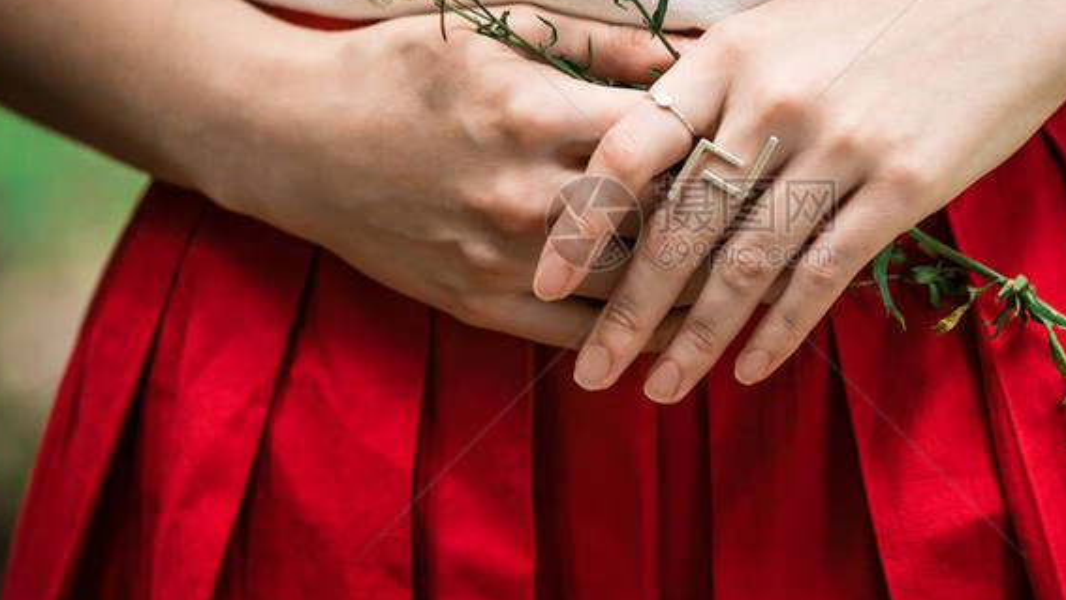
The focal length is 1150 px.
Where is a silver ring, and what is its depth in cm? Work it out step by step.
Position in the image: (728, 160)
Edge pixels: (670, 185), (769, 160)
Apparent span = sqrt((769 - 670)**2 + (185 - 160)**2) = 102 px
True span ~ 2.6 cm
Distance from the camera = focal length * true span / apparent span = 1150 * 2.6 / 102 = 29.3 cm
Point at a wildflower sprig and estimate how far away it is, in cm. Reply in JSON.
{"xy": [948, 273], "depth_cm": 32.3}
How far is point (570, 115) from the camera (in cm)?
30.1
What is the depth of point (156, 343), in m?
0.363
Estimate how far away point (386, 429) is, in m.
0.335
